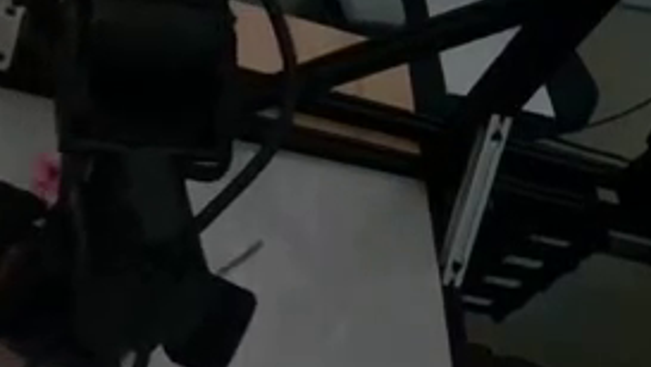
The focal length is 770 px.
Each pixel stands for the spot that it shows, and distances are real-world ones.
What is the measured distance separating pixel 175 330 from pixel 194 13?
145 millimetres

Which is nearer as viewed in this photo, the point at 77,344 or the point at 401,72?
the point at 77,344

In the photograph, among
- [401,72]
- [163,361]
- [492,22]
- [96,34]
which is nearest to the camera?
[96,34]

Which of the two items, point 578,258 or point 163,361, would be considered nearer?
point 163,361

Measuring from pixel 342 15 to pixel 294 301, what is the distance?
0.65 m

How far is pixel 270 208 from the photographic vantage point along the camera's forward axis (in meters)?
0.66

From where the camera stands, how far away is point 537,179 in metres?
0.79

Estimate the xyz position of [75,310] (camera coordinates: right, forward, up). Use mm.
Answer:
(-112, 333, -57)

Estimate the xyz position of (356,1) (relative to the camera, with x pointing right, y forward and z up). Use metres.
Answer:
(0.039, 1.137, 0.255)

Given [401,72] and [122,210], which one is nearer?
[122,210]

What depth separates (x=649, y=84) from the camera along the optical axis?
247.8 cm

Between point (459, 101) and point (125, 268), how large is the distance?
529mm

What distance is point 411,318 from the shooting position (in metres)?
0.64

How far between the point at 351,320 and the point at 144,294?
30.5cm

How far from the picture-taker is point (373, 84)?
2.601ft

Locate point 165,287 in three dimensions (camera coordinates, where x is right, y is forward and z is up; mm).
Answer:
(-72, 338, -46)

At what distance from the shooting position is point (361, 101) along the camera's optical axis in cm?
76.0

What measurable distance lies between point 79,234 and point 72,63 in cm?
7.6

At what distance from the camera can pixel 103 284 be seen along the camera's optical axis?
327mm

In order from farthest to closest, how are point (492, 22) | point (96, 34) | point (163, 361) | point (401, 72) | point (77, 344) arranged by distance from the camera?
point (401, 72)
point (492, 22)
point (163, 361)
point (77, 344)
point (96, 34)

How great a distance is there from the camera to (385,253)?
0.67 m

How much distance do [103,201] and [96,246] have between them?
2.1 centimetres

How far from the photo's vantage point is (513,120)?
72.4 centimetres
